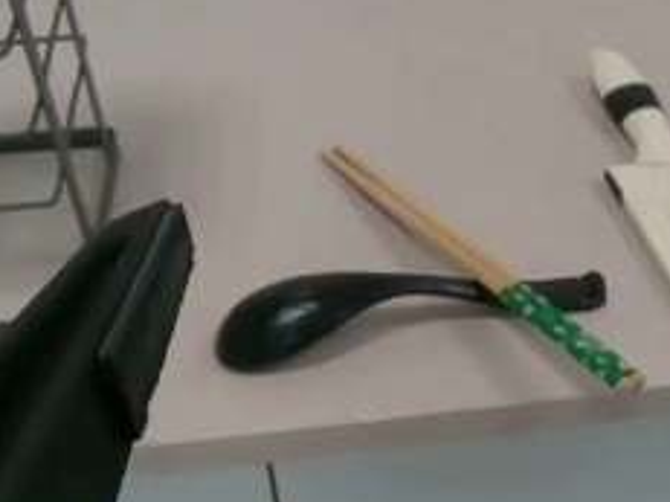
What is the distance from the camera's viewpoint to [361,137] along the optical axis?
0.532m

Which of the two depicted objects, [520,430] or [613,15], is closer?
[520,430]

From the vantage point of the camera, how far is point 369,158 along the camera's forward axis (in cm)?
51.5

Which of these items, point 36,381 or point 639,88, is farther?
point 639,88

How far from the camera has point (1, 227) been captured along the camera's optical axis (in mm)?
488

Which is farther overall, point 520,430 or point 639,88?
point 639,88

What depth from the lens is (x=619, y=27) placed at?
631mm

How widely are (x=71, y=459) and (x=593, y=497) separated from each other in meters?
0.360

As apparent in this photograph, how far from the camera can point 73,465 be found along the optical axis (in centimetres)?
9.9

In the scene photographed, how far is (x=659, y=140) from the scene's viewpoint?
0.488 metres

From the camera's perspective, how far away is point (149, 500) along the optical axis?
0.401 meters

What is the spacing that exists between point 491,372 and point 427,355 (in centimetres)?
2.8

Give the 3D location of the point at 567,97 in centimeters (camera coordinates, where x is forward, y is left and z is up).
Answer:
(55.6, -13.7, 9.1)

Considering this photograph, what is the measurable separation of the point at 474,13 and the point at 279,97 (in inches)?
6.64

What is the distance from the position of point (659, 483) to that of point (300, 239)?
201 mm

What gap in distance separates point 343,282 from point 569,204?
141mm

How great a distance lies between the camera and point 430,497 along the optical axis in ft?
1.337

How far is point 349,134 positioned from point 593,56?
0.158 metres

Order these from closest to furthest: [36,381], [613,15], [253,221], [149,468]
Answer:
[36,381] < [149,468] < [253,221] < [613,15]

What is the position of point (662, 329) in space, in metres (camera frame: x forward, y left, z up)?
(0.393, -0.139, -0.033)

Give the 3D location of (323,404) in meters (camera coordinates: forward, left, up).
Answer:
(0.376, 0.004, -0.060)

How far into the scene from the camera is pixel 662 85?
563 mm

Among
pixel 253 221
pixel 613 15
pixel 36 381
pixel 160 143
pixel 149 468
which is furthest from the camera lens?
pixel 613 15
